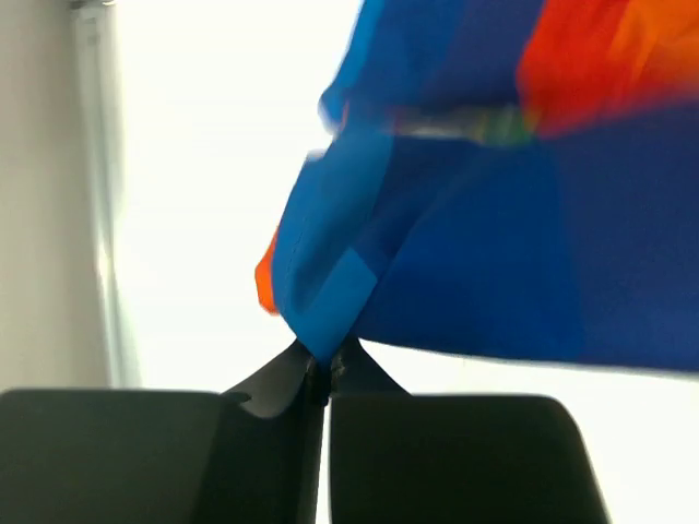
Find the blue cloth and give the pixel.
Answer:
(459, 274)

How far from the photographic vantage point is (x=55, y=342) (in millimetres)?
388

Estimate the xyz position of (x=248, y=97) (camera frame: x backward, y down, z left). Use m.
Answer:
(-0.402, -0.157, 0.096)

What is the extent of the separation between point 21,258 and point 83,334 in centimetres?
10.2

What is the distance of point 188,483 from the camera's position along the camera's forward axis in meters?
0.029

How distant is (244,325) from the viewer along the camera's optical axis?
420mm

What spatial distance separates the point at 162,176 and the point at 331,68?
194 millimetres

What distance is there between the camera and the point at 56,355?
389 mm

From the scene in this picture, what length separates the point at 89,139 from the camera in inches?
16.78

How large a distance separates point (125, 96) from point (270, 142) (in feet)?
0.495

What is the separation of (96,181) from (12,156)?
0.267ft

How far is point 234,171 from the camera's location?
0.409 m

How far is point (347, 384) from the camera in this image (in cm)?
8.1

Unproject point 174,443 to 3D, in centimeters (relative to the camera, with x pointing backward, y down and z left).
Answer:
(-3.0, 1.3, 1.3)

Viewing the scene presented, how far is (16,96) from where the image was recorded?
1.176ft
